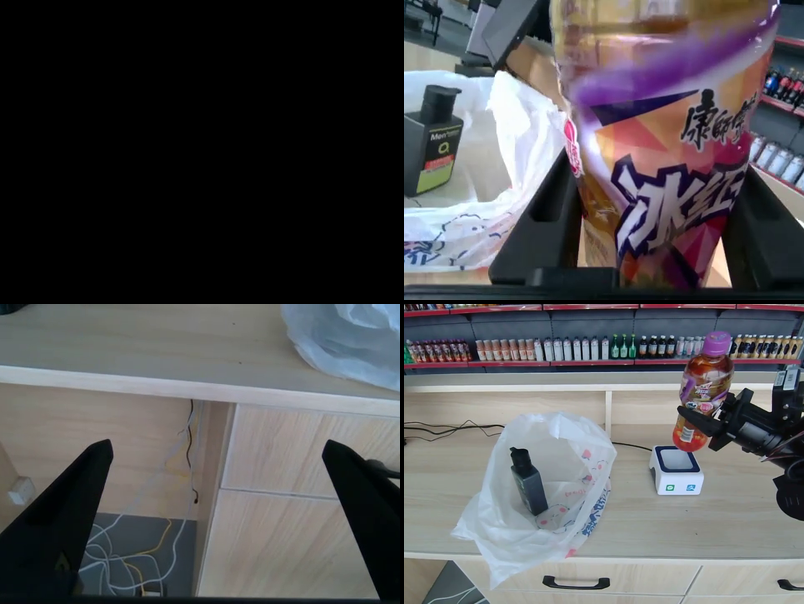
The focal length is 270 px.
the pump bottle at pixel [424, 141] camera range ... 32.1 cm
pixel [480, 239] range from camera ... 28.1 cm
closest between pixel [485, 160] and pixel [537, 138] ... Pixel [537, 138]
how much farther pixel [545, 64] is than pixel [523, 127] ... 55.2 cm
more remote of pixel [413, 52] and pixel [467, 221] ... Pixel [413, 52]
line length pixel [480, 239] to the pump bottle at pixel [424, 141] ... 13.2 cm
